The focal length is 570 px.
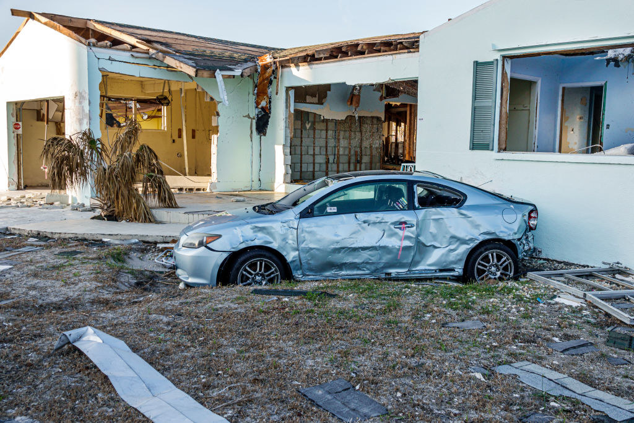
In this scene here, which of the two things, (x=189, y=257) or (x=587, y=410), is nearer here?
(x=587, y=410)

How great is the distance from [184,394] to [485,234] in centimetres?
431

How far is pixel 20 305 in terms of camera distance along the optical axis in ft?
18.8

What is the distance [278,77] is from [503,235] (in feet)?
31.4

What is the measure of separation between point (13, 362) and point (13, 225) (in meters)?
7.13

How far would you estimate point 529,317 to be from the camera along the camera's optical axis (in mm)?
5496

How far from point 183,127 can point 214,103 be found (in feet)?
4.85

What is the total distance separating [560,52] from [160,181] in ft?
24.4

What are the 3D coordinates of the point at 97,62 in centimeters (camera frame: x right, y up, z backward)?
(-502, 341, -1305)

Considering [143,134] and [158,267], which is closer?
[158,267]

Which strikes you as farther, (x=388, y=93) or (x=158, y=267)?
(x=388, y=93)

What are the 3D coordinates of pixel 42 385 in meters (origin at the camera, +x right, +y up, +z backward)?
(-1.86, -1.18, -3.86)

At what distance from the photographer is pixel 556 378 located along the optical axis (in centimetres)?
411

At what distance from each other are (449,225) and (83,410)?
4547 millimetres

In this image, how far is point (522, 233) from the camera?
6.95 metres

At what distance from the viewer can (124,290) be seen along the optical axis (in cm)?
674

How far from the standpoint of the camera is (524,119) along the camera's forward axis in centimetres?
1195

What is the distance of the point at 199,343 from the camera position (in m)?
4.67

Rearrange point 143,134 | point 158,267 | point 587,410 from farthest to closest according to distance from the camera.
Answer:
point 143,134 → point 158,267 → point 587,410

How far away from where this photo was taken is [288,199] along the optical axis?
24.0 ft

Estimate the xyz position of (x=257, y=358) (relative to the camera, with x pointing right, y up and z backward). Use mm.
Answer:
(-456, -1124, -4352)

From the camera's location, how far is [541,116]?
475 inches

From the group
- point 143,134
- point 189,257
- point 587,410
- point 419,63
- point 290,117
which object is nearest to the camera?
point 587,410
